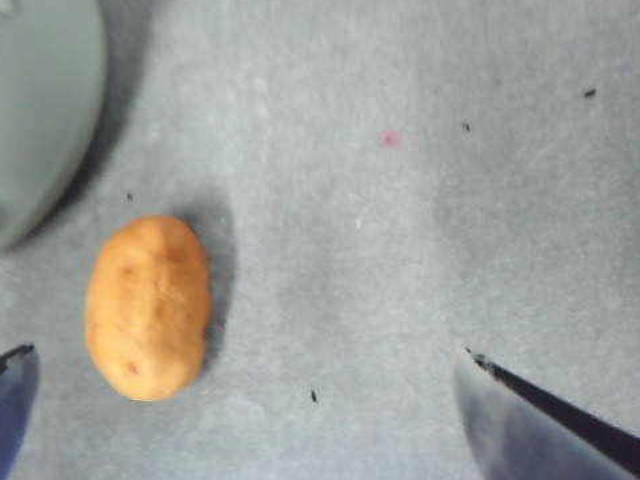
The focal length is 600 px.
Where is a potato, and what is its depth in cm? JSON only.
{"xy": [148, 306], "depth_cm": 28.9}
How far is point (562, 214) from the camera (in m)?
0.264
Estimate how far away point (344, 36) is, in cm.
32.9
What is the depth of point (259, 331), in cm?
31.6
